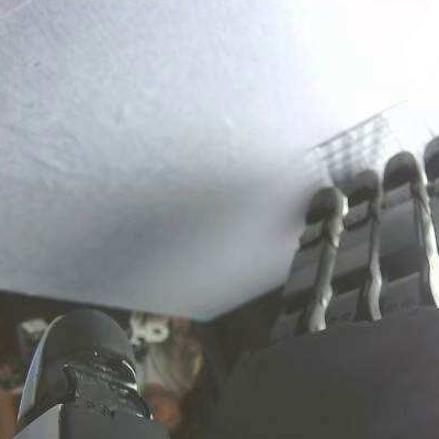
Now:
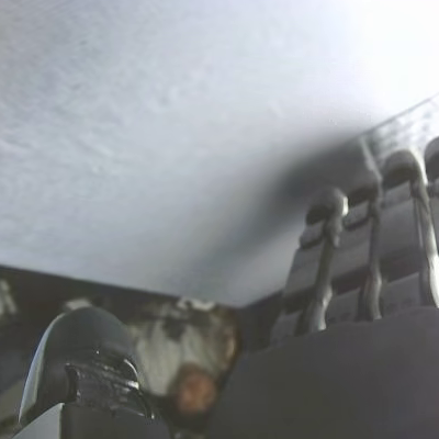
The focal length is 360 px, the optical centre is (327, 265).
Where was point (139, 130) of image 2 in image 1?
[95, 145]
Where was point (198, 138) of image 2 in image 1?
[154, 153]
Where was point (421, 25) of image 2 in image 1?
[365, 48]
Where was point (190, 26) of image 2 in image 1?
[142, 49]
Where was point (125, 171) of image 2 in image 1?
[81, 185]
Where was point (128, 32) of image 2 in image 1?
[82, 54]
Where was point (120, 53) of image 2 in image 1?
[74, 73]
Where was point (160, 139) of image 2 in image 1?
[116, 154]
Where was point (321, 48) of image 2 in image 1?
[271, 69]
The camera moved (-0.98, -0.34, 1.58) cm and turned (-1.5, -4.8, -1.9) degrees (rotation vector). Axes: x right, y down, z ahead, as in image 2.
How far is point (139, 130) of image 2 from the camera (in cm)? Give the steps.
Match in image 1: (95, 145)
Lens distortion: small
Corrected for the turn = (95, 145) rotated by (1.5, 4.8, 1.9) degrees = (138, 134)
Shift in y = 134 - 130 = 4 px, too small to triangulate
Depth ~ 24.6 cm
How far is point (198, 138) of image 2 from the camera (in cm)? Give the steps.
Match in image 1: (154, 153)
Lens distortion: small
Corrected for the turn = (154, 153) rotated by (1.5, 4.8, 1.9) degrees = (192, 142)
Shift in x = 192 - 198 = -6 px, too small to triangulate
Depth ~ 27.9 cm
